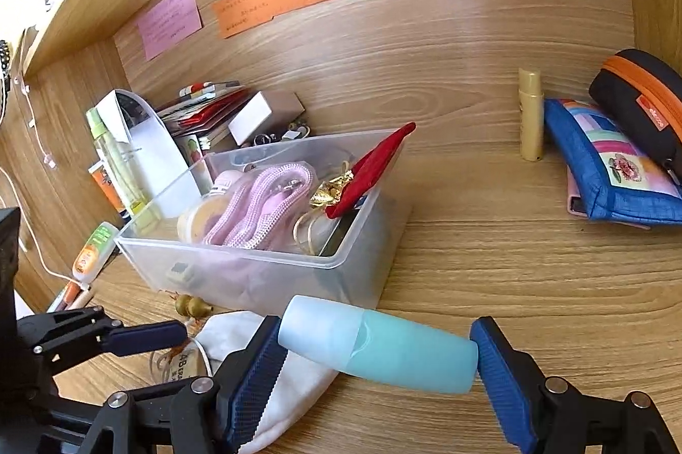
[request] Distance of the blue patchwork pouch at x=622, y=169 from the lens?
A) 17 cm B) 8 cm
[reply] A
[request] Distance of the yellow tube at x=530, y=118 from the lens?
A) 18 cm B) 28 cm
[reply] B
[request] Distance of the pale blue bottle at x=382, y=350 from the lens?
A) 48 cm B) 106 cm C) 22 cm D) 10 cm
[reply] D
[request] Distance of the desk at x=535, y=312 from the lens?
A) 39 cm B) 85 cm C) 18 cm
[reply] C
